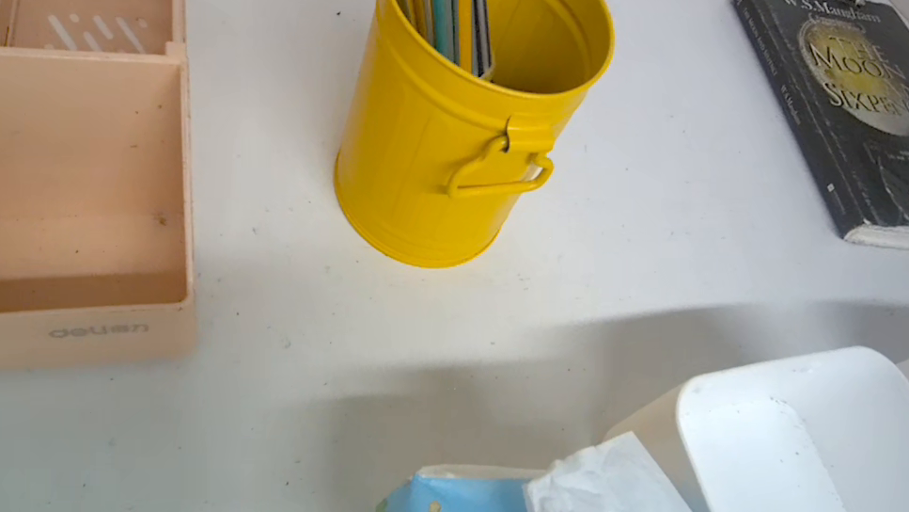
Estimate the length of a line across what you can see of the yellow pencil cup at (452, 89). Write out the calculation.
Real size ≈ 7.9 cm
Edge pixels: (366, 45), (554, 142)
Size in pixels = √((554 - 366)² + (142 - 45)²) = 212 px
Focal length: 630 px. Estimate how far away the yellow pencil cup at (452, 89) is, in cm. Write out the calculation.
Distance from the camera = focal length × real size / size in pixels = 630 × 7.9 / 212 = 23.5 cm
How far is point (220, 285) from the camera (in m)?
0.275
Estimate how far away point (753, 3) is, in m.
0.482
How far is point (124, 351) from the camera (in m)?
0.235
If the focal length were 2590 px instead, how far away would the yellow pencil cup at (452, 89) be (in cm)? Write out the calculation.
Distance from the camera = focal length × real size / size in pixels = 2590 × 7.9 / 212 = 96.5 cm
